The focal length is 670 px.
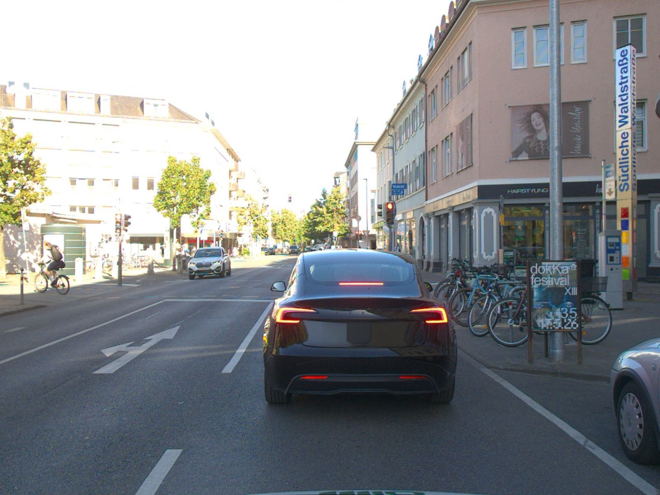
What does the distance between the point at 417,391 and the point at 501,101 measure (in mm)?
23323

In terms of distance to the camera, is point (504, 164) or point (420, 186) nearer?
point (504, 164)

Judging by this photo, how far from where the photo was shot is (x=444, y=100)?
1361 inches

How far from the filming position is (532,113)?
2664 cm

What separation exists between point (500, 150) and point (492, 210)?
232 cm

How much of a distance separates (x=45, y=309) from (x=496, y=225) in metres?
17.2

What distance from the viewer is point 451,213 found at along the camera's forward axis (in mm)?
32731

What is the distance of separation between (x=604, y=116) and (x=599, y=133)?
2.07ft

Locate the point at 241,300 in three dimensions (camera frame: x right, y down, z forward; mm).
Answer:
(-2467, 1401, 18725)

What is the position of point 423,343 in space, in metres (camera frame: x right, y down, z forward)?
(0.80, 0.79, 5.75)

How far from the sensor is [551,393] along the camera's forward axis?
6869mm

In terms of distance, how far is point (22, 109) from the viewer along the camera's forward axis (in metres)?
77.3

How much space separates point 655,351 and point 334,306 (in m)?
2.50

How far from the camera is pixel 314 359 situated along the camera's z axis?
573 centimetres

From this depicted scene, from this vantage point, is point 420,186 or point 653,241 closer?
point 653,241

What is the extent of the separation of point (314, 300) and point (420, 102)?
3800 centimetres

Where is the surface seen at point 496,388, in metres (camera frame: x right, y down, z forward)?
(1.78, 1.43, 7.10)

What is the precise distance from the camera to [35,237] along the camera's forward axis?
138 ft

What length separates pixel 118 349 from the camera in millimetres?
10058

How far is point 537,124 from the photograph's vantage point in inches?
1048

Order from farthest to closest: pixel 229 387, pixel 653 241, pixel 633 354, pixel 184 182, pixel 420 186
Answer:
1. pixel 184 182
2. pixel 420 186
3. pixel 653 241
4. pixel 229 387
5. pixel 633 354

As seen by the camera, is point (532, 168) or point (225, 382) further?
point (532, 168)

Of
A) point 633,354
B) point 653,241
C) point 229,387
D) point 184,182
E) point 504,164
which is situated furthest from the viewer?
point 184,182
